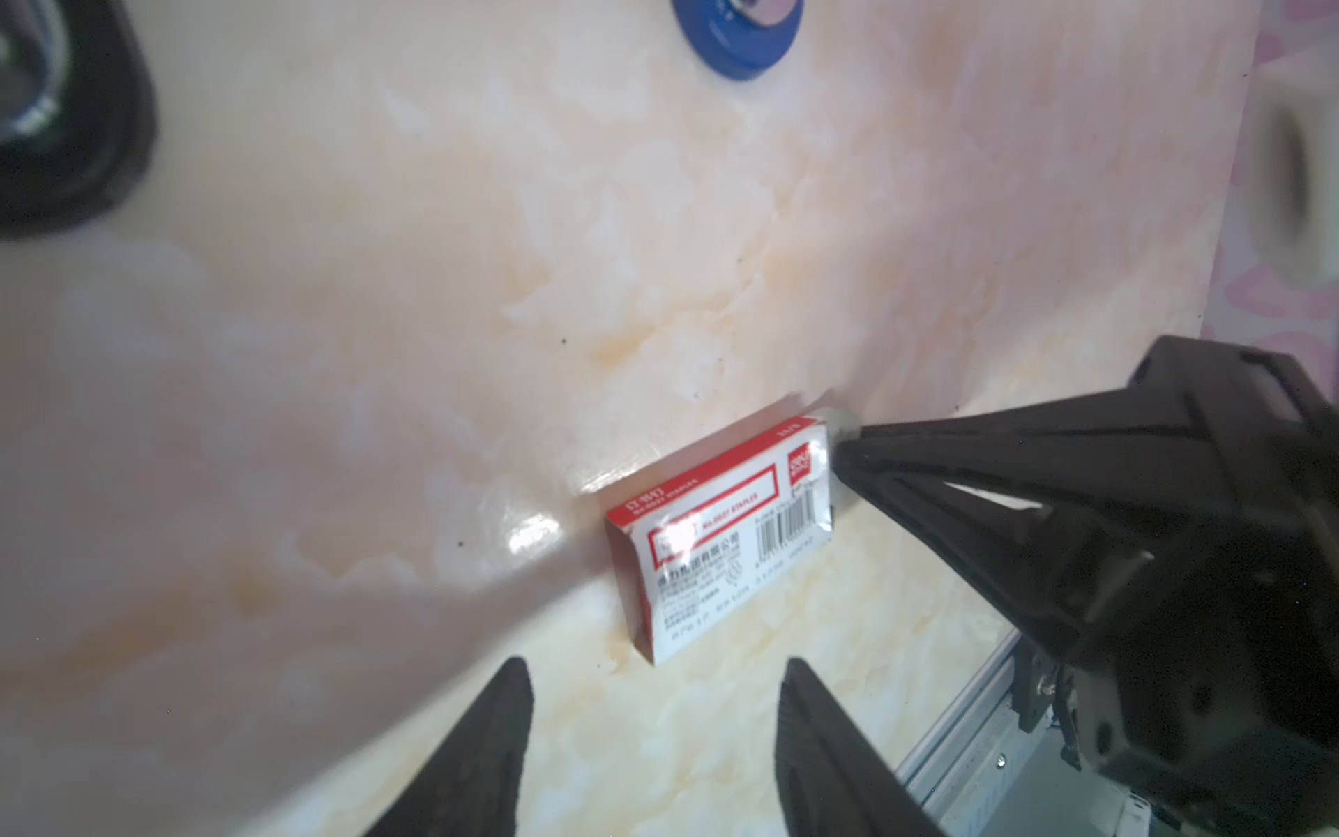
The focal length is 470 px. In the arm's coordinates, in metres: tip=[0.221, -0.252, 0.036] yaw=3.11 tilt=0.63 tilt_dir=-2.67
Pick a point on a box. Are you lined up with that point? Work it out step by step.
Box: at (722, 527)
Going straight down, the gripper lands at: (584, 612)
Error right in the image ≈ 0.035 m
Error up in the image ≈ 0.017 m
Image right, in the arm's axes = (cos(yaw), sin(yaw)) = (cos(3.11), sin(3.11)) = (-1.000, 0.032)
Image up, in the arm's axes = (-sin(yaw), cos(yaw)) = (-0.032, -1.000)
Move = error right × image right + error up × image up = 0.035 × (-1.000, 0.032) + 0.017 × (-0.032, -1.000) = (-0.036, -0.016) m
New position = tip + move = (0.221, -0.252) + (-0.036, -0.016) = (0.185, -0.268) m
Length of the move = √((-0.036)² + (-0.016)²) = 0.039 m
Lined up (within 0.02 m)? 0.039 ≥ 0.02, so no
